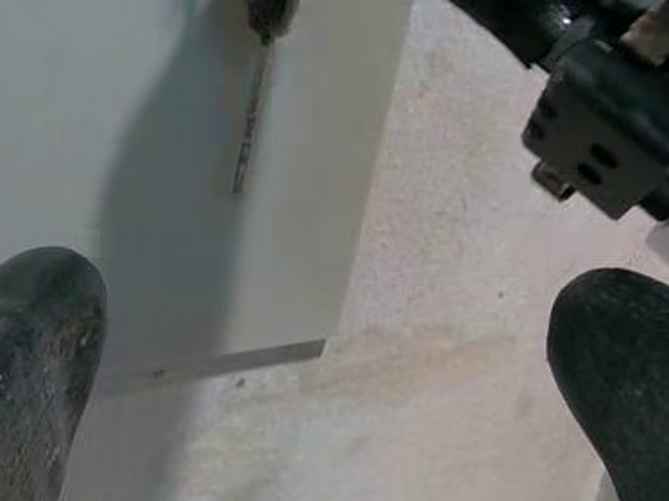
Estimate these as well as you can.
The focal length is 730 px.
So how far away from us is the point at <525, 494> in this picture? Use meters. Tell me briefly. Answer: The point at <525, 494> is at a depth of 0.455 meters.
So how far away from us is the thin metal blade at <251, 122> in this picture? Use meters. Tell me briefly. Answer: The thin metal blade at <251, 122> is at a depth of 0.222 meters.
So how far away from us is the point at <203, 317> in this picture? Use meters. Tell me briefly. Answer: The point at <203, 317> is at a depth of 0.243 meters.
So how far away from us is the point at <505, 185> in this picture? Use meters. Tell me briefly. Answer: The point at <505, 185> is at a depth of 0.321 meters.
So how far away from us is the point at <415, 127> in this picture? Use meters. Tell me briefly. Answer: The point at <415, 127> is at a depth of 0.272 meters.
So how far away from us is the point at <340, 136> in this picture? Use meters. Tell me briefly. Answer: The point at <340, 136> is at a depth of 0.248 meters.
